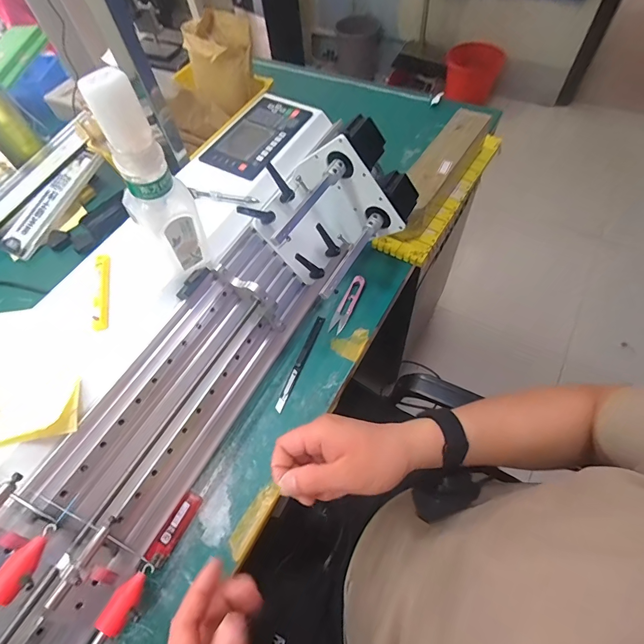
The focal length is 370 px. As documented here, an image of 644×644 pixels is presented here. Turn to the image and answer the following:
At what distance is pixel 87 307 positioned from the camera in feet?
1.355

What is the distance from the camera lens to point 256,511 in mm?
431

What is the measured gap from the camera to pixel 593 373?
6.051 ft

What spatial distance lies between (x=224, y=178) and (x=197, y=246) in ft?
0.522

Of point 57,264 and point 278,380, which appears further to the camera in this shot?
point 57,264

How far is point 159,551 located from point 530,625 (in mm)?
362

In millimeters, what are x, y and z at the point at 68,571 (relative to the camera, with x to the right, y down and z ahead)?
(-196, 192, 289)

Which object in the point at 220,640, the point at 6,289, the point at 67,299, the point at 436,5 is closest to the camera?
the point at 220,640

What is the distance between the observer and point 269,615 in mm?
489

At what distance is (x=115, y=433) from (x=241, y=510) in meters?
0.166

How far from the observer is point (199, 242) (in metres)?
0.410

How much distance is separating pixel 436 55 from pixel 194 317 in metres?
1.931

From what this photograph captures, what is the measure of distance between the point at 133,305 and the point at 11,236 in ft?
1.369

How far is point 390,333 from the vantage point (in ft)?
4.024

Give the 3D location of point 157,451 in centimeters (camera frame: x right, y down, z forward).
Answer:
(-17.4, 13.7, 39.7)

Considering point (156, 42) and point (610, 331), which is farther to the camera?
point (610, 331)

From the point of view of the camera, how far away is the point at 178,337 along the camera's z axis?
1.385ft

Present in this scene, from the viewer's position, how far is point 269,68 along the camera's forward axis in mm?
923

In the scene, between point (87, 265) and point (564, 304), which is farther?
point (564, 304)

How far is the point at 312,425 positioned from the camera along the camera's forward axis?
343 millimetres

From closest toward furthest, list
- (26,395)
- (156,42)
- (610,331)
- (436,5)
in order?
1. (26,395)
2. (156,42)
3. (436,5)
4. (610,331)

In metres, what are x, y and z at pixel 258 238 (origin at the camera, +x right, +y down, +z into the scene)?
(-0.083, -0.110, 0.493)

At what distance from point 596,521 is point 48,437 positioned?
44.8cm
